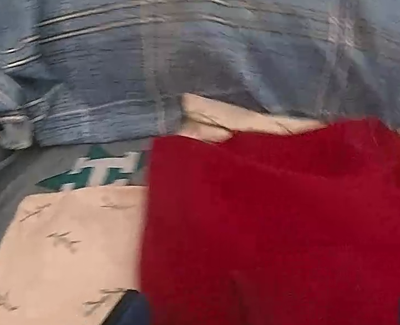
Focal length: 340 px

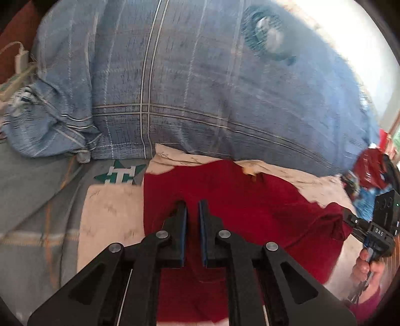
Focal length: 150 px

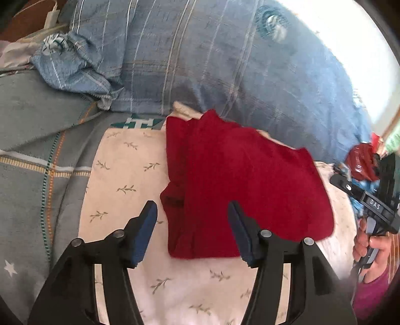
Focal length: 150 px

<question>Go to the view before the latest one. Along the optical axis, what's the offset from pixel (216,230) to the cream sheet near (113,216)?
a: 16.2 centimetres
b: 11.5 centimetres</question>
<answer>b: 11.5 centimetres</answer>
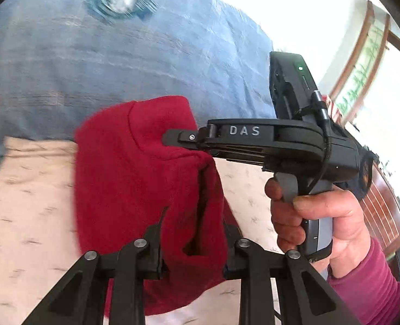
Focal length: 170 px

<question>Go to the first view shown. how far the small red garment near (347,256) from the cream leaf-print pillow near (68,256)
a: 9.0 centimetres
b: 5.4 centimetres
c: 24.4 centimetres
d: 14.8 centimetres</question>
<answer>d: 14.8 centimetres</answer>
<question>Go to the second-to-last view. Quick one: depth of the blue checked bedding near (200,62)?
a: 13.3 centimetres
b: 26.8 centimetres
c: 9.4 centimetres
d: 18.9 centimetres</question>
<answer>b: 26.8 centimetres</answer>
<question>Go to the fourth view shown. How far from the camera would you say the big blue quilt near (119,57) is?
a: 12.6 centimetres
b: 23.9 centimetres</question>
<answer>b: 23.9 centimetres</answer>
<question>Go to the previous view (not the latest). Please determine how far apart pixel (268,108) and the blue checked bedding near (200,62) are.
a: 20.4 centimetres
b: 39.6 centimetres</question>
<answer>a: 20.4 centimetres</answer>
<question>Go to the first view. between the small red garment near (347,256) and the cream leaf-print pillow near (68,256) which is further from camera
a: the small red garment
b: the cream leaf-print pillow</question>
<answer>b: the cream leaf-print pillow</answer>
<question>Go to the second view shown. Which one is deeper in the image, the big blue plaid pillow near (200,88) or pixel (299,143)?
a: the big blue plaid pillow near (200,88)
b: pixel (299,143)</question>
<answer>b: pixel (299,143)</answer>
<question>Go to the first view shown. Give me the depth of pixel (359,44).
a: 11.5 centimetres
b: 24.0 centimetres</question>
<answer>b: 24.0 centimetres</answer>
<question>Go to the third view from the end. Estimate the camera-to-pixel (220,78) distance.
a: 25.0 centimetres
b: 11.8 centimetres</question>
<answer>a: 25.0 centimetres</answer>
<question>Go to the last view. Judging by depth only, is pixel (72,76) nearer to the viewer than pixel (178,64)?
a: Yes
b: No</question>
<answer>a: Yes</answer>
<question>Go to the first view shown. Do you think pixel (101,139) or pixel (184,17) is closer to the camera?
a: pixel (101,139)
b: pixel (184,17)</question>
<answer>b: pixel (184,17)</answer>
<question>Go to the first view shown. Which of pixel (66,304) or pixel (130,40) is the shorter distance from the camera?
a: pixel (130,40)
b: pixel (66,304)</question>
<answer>b: pixel (66,304)</answer>
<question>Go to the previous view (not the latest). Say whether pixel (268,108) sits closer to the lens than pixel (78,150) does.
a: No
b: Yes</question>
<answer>a: No</answer>
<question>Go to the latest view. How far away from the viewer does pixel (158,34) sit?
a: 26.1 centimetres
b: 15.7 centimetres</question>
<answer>a: 26.1 centimetres</answer>
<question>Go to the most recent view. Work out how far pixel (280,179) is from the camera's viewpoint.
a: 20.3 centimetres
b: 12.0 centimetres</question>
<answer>b: 12.0 centimetres</answer>
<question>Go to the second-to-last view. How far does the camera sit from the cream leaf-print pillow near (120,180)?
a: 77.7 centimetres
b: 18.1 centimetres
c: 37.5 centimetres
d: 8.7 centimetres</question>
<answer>b: 18.1 centimetres</answer>
